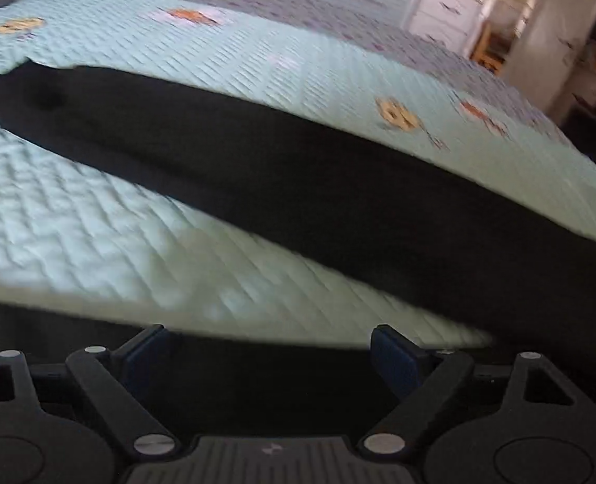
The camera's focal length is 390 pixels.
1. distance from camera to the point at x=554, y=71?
212.9 cm
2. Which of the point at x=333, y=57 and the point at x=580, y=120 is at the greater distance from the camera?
the point at x=580, y=120
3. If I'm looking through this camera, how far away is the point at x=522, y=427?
6.1 cm
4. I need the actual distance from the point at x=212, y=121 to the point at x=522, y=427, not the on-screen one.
31.5 cm
